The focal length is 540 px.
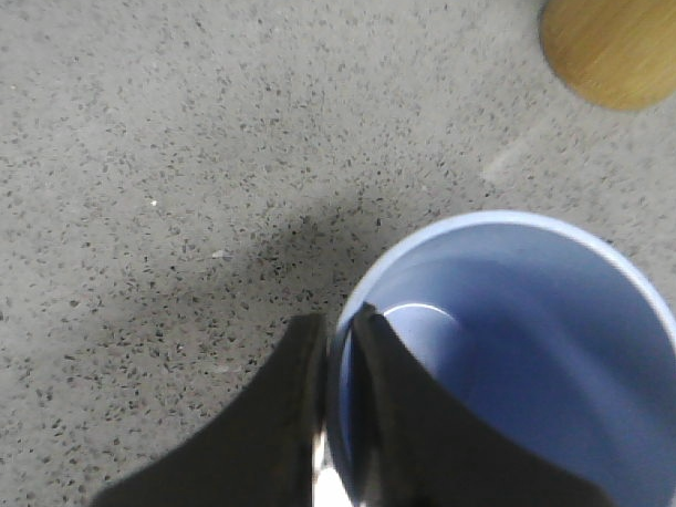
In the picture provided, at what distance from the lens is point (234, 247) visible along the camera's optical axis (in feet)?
0.79

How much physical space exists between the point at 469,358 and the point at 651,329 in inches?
2.94

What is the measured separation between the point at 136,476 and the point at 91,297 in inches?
7.24

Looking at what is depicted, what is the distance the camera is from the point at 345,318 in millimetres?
121

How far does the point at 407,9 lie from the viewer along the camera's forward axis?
0.28 m

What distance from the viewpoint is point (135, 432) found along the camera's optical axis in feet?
0.73

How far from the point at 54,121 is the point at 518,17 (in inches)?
9.35

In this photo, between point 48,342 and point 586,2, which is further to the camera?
point 586,2

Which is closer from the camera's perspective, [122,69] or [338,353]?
[338,353]

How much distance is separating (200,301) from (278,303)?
3.3cm

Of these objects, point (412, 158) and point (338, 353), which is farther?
point (412, 158)

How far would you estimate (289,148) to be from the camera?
25.4cm

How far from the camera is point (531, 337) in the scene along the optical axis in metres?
0.17

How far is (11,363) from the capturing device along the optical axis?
0.22 metres

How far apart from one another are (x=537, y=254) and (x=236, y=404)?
0.314ft

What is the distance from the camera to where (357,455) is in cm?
10.3

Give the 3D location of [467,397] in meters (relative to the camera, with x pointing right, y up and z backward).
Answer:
(0.046, -0.051, -0.195)

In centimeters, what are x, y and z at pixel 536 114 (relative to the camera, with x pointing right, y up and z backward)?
(10.1, 7.1, -27.5)

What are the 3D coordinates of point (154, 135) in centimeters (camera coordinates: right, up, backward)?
(-8.4, 5.4, -24.7)

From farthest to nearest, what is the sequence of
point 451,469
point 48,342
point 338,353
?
1. point 48,342
2. point 338,353
3. point 451,469

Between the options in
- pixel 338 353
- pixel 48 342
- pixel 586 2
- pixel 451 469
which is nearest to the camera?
pixel 451 469

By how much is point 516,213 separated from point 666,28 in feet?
0.52

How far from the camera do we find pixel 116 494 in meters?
0.06
